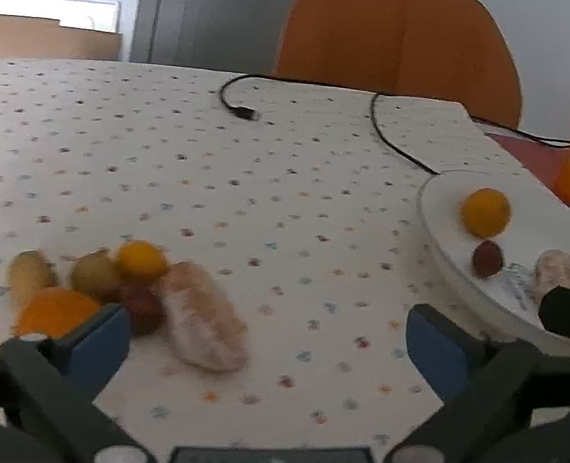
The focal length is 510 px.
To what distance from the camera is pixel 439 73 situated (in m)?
0.83

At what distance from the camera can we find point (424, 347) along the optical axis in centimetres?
13.3

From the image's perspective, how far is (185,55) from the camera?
5.436 ft

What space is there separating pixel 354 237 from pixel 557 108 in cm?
97.7

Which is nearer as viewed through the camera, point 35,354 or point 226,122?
point 35,354

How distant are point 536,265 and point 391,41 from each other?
0.57m

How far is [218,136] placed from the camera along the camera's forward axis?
42.0cm

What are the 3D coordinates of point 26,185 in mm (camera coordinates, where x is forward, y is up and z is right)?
(300, 28, -169)

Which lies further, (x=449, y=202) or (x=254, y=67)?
(x=254, y=67)

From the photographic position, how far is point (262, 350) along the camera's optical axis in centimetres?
24.7

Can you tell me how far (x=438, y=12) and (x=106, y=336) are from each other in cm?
85.5

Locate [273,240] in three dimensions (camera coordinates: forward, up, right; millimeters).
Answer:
(321, -6, -7)

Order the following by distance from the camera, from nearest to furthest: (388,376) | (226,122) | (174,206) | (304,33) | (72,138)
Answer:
(388,376) → (174,206) → (72,138) → (226,122) → (304,33)

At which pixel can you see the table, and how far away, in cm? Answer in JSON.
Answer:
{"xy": [72, 159], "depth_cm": 33.8}

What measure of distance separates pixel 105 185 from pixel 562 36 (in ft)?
3.71

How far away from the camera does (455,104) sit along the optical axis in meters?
0.66

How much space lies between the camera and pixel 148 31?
156.5 centimetres

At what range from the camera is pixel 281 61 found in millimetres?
688
